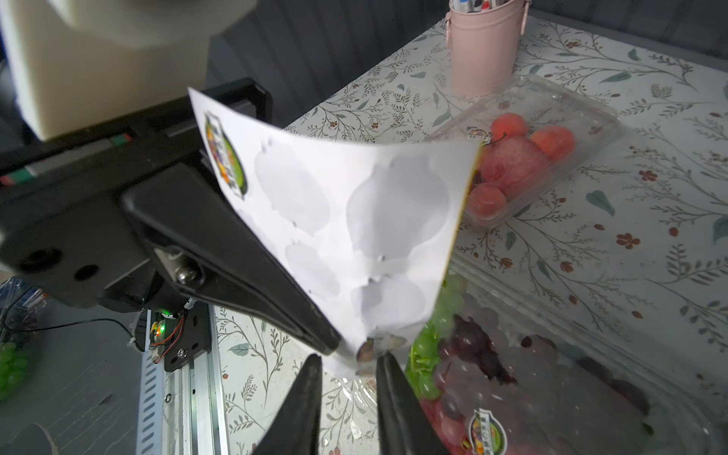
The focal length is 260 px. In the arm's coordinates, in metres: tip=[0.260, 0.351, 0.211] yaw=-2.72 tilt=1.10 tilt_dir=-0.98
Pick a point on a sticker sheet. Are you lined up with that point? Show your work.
Sticker sheet: pixel (355, 204)
Where the gripper would land if it went straight down: (354, 368)
Offset right in the picture: about 0.020 m
Offset up in the picture: about 0.020 m
Picture right, in the arm's axes = (cos(yaw), sin(yaw)) = (cos(-2.72), sin(-2.72)) = (-0.912, -0.409)
Picture up, in the arm's axes = (-sin(yaw), cos(yaw)) = (0.409, -0.912)
Move = offset right * picture right + offset up * picture up = 0.020 * (-0.912, -0.409) + 0.020 * (0.409, -0.912) = (-0.010, -0.026) m
Target = tip + move = (0.260, 0.351) + (-0.010, -0.026) = (0.250, 0.325) m
Distance to move = sqrt((-0.010)^2 + (-0.026)^2) = 0.028 m
Lined up (within 0.02 m)? 0.028 >= 0.02, so no
